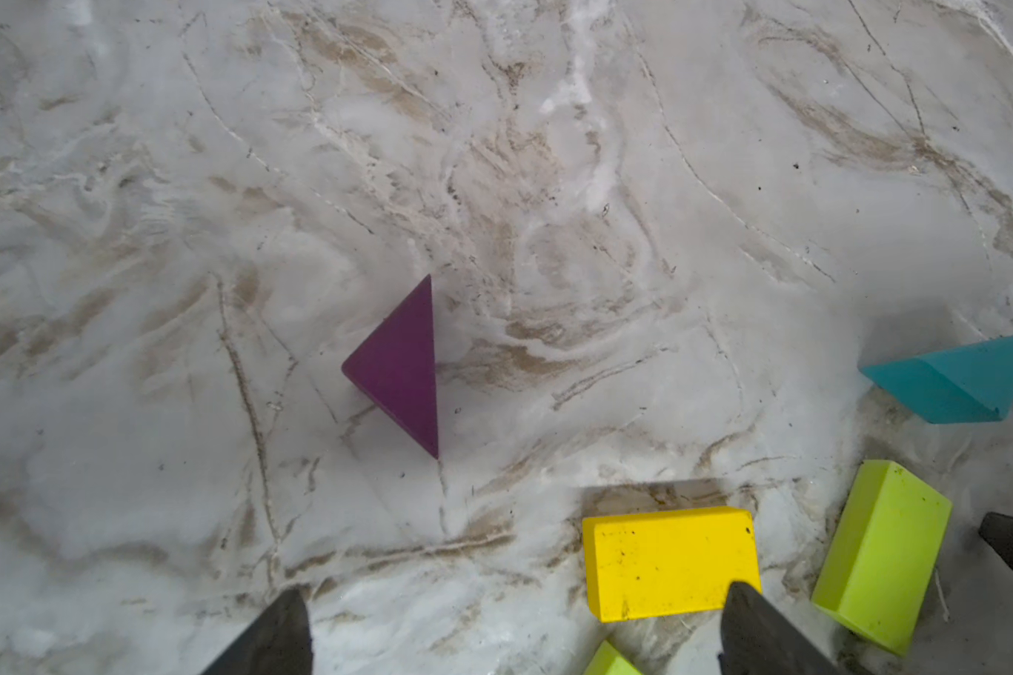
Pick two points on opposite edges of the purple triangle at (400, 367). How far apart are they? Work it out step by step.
Physical size ≈ 2.9 cm
Opposite edges: (341, 370), (435, 366)
Size in the image = √((435 - 341)² + (370 - 366)²) = 94 px
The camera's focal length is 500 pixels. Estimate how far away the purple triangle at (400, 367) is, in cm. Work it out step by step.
Distance from the camera = focal length × physical size / size in the image = 500 × 2.9 / 94 = 15.4 cm
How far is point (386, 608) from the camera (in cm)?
17.1
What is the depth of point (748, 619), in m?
0.08
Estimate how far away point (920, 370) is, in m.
0.20
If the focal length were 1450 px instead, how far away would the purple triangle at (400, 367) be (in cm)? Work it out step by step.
Distance from the camera = focal length × physical size / size in the image = 1450 × 2.9 / 94 = 44.7 cm
